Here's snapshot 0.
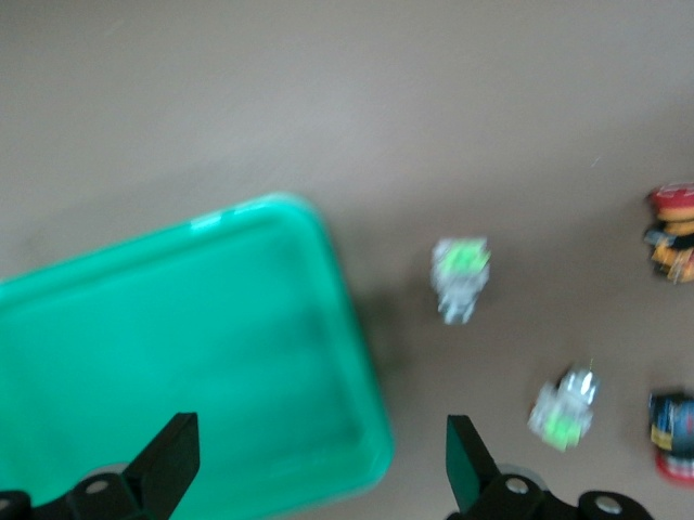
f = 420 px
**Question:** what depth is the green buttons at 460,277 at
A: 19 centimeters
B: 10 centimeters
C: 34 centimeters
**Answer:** C

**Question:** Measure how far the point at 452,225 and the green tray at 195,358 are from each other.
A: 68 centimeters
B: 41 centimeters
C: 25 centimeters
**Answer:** C

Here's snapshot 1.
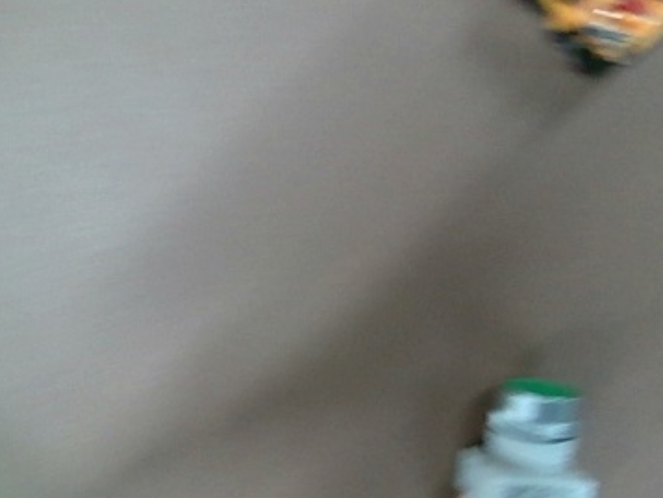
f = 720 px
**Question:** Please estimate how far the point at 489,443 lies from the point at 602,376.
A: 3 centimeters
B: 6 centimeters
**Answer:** B

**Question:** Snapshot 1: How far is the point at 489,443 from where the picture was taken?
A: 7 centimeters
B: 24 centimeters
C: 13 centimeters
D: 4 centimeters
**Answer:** B

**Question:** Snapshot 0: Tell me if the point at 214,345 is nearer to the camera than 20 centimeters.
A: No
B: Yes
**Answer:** A

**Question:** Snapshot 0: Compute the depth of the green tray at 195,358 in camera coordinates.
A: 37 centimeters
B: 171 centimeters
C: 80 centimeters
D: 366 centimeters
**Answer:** A

